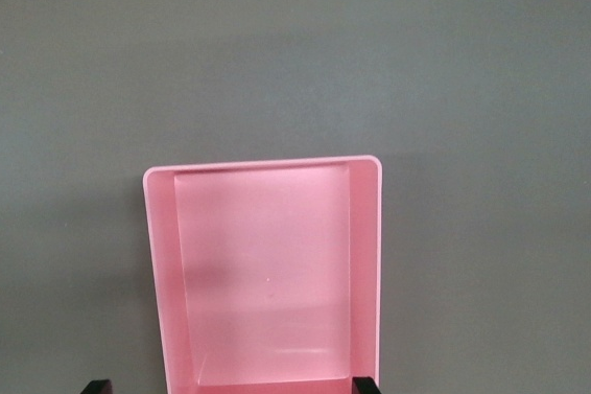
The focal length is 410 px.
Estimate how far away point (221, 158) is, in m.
0.493
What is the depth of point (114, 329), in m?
0.546
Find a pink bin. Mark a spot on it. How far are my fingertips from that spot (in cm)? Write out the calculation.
Where the fingertips would meet: pixel (232, 385), depth ≈ 16.4 cm
Pink bin: pixel (264, 247), depth ≈ 52.0 cm
Forward = object depth - fingertip depth = 52.0 - 16.4 = 35.6 cm
Right of the fingertips ≈ 1.8 cm
Down from the fingertips ≈ -4.8 cm
Straight-line distance = √(forward² + right² + down²) = √(35.6² + 1.8² + (-4.8)²) = 36.0 cm
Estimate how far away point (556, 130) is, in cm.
48.4
